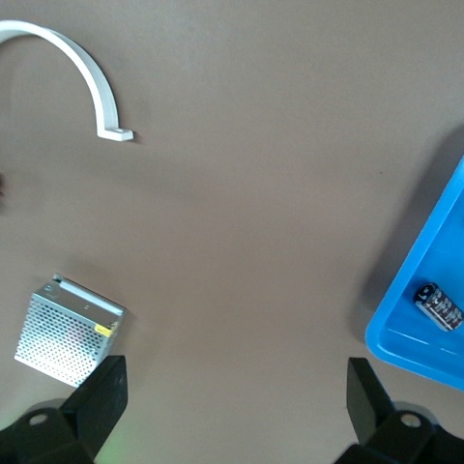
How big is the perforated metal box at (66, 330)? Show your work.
True size ~ 11.9 cm
Endpoints: (46, 373), (86, 289)
Size in the image = sqrt((86 - 46)**2 + (373 - 289)**2) = 93 px
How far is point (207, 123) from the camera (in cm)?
37.2
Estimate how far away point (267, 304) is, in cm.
43.7
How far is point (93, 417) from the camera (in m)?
0.121
